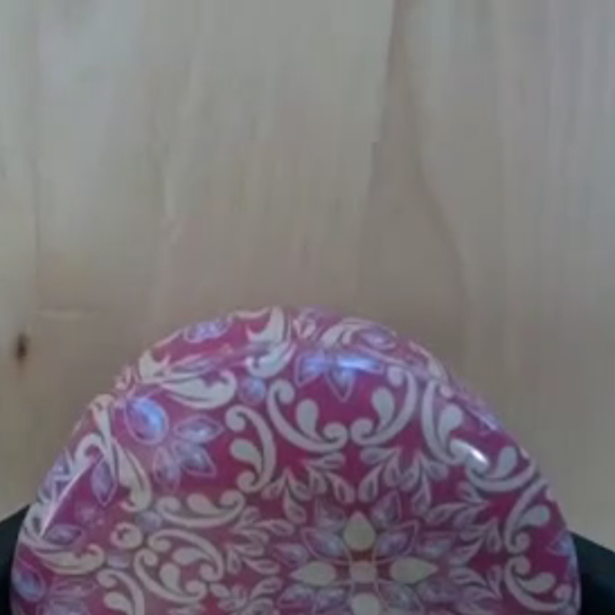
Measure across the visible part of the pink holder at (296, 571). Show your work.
Physical span ≈ 6.0 cm
Edge pixels: (17, 555), (575, 561)
Span in pixels = √((575 − 17)² + (561 − 555)²) = 558 px
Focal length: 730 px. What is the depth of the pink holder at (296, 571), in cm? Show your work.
Depth = focal length × physical span / span in pixels = 730 × 6.0 / 558 = 7.8 cm
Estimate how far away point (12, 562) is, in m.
0.08
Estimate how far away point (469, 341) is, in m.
0.11
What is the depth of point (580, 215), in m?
0.10
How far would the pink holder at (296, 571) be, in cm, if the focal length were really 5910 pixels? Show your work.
Depth = focal length × physical span / span in pixels = 5910 × 6.0 / 558 = 63.5 cm
